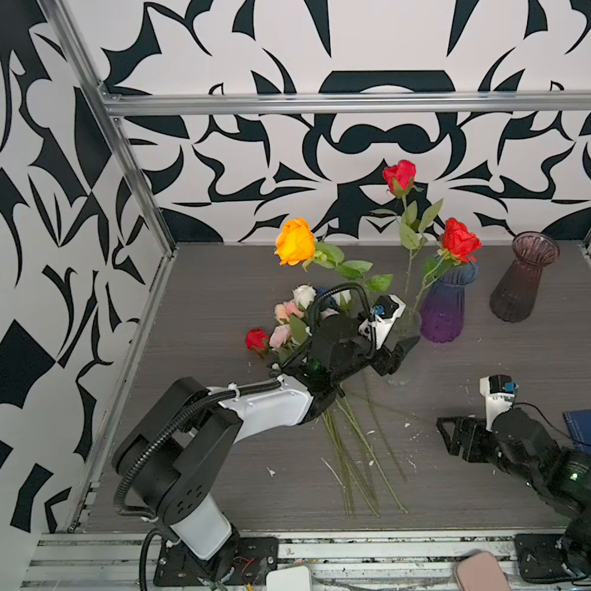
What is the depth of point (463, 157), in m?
1.097
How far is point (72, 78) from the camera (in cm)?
89.8
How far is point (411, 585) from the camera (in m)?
0.734
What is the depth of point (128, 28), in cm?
86.4
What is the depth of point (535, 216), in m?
1.226
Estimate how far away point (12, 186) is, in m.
0.731
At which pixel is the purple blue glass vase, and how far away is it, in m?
(441, 311), 1.072 m
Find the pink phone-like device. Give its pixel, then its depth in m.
(482, 579), 0.717 m
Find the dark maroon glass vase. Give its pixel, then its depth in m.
(514, 296), 1.017 m
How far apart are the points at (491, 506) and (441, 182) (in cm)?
74.8
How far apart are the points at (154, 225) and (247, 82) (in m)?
0.483
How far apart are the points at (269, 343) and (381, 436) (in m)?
0.313
